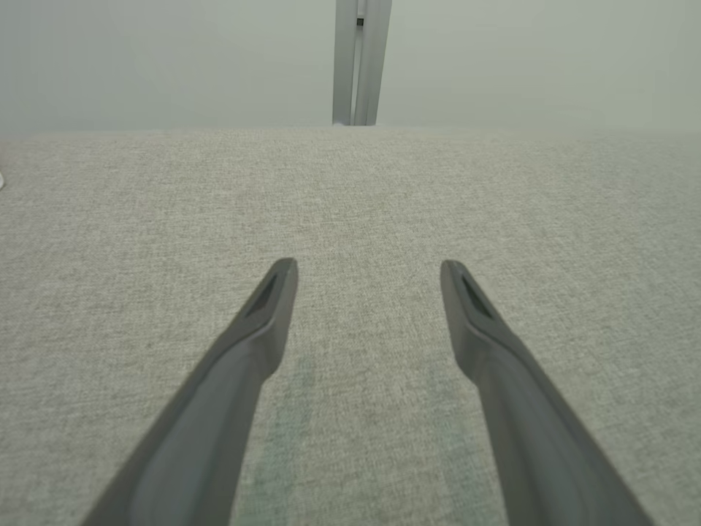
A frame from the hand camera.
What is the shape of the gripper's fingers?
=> They are long and tapered, with narrow, rounded tips.
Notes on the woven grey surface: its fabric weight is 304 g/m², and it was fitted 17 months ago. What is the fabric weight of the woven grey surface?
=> 304 g/m²
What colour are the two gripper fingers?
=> The gripper fingers are dark grey.
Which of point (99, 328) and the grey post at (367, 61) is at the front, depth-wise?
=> point (99, 328)
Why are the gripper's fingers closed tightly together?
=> They aren't closed; the two fingers are apart with an open gap between them.
